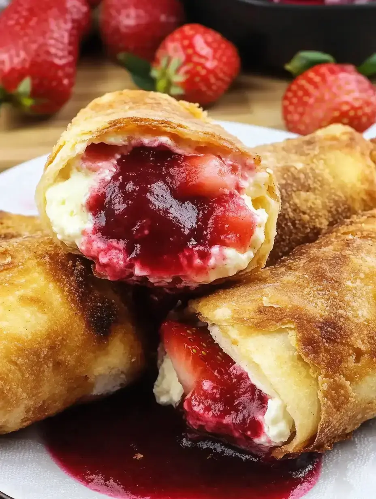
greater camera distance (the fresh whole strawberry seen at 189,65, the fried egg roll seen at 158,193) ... The fresh whole strawberry.
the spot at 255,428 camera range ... 17 cm.
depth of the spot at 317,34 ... 30 cm.
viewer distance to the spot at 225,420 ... 17 cm.
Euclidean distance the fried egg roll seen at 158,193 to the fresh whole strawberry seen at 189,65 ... 12 cm.
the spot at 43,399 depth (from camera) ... 18 cm.
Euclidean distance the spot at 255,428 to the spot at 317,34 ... 17 cm.
